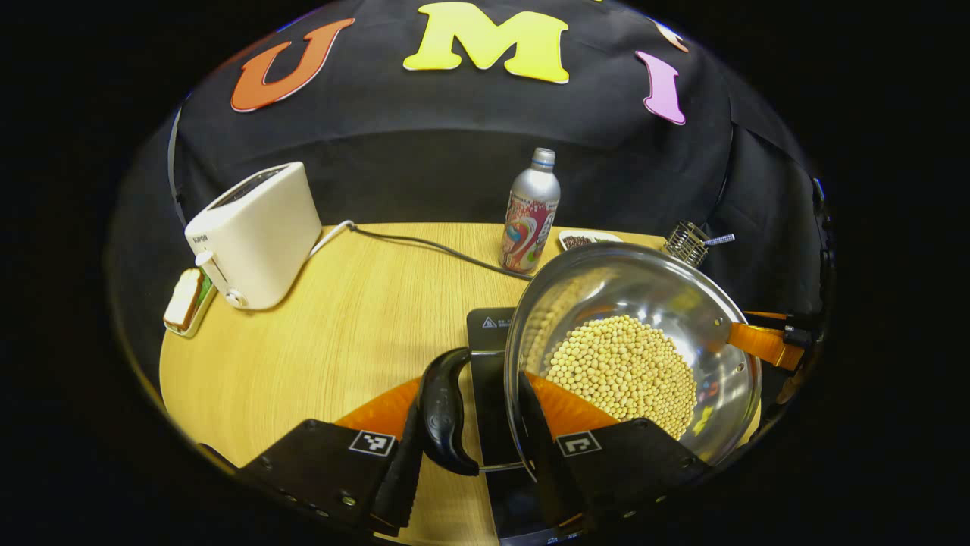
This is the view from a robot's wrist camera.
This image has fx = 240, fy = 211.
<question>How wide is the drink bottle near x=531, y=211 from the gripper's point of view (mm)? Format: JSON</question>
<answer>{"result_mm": 59}</answer>
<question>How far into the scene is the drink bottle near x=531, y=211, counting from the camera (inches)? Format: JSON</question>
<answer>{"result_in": 10.4}</answer>
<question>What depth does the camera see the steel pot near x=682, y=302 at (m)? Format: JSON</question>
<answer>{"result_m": 0.199}</answer>
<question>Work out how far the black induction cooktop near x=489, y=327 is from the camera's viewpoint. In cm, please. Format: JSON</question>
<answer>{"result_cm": 19.7}</answer>
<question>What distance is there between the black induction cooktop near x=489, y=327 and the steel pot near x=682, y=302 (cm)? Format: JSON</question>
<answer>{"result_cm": 21.5}</answer>
